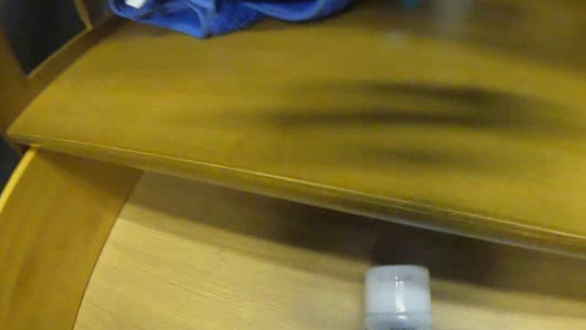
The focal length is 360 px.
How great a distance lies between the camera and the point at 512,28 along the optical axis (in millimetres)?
182

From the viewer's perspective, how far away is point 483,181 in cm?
10.8

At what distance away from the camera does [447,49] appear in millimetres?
167

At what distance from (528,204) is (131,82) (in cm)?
21.5

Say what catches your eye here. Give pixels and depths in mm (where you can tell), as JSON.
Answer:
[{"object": "drawer", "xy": [204, 294]}, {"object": "countertop", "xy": [446, 129], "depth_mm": 127}]

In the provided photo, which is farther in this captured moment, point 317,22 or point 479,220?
point 317,22

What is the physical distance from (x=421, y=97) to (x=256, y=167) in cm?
7.5

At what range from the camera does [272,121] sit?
14.6cm

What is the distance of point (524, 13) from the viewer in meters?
0.200

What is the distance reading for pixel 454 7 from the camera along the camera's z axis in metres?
0.208

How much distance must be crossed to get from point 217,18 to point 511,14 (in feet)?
0.629

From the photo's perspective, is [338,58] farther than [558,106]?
Yes

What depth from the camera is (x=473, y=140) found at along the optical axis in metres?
0.121

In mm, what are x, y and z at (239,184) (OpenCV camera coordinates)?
(-20, 8, 135)

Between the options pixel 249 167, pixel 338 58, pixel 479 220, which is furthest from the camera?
pixel 338 58

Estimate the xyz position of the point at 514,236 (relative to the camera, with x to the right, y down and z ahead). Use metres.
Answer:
(0.070, 0.025, 0.097)

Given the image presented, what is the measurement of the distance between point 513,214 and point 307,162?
73mm

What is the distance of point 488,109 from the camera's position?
13.1 cm
